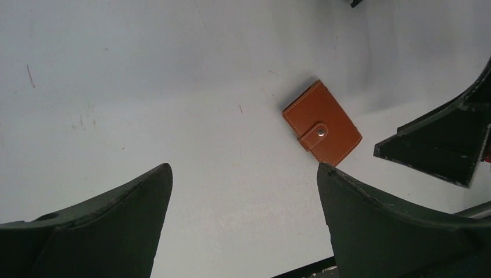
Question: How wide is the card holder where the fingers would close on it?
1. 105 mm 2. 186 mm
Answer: 1

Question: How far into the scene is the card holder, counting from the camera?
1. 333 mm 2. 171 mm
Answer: 1

